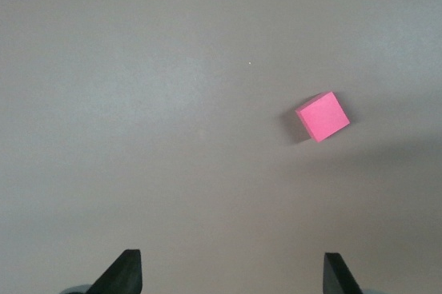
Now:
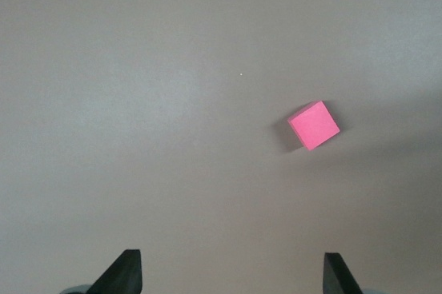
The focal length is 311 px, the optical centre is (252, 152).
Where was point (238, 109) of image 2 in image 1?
[245, 99]
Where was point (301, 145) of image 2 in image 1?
[309, 137]
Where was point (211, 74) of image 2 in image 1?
[219, 62]
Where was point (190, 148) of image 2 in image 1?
[196, 137]
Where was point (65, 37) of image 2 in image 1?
[70, 20]
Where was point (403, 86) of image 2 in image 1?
[414, 79]
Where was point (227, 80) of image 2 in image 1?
[235, 68]
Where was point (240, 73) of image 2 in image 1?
[249, 62]
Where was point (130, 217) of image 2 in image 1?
[133, 206]
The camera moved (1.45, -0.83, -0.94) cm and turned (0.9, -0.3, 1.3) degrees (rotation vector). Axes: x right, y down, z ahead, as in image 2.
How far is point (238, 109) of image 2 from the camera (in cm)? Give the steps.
Same point in image 1: (245, 99)
Lens distortion: small
With the camera's turn undone = (245, 99) rotated by (-0.9, 0.3, -1.3) degrees = (246, 104)
Parallax in x = 246 − 238 = 8 px, too small to triangulate
Depth ≈ 55.9 cm
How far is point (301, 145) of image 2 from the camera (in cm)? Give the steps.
Same point in image 1: (309, 137)
Lens distortion: small
With the camera's turn undone = (309, 137) rotated by (-0.9, 0.3, -1.3) degrees = (310, 141)
Parallax in x = 310 − 301 = 9 px, too small to triangulate
Depth ≈ 56.6 cm
